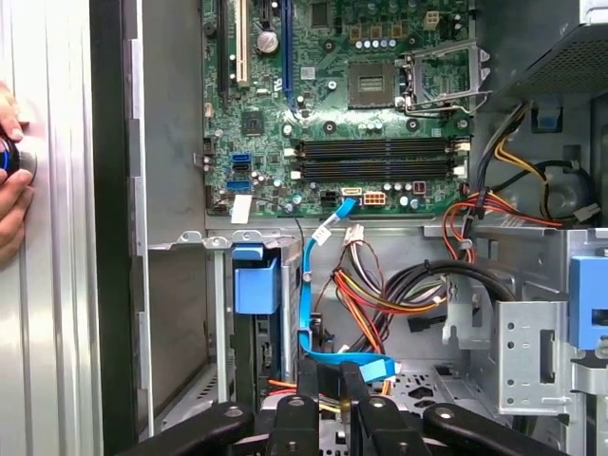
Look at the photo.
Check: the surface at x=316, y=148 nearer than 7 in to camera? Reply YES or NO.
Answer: NO
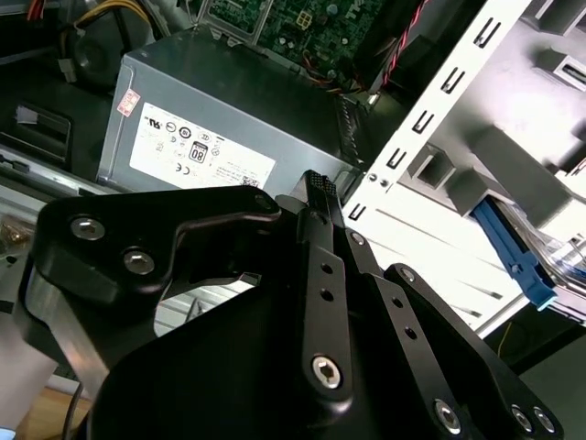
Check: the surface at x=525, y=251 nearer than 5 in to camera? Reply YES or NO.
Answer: NO
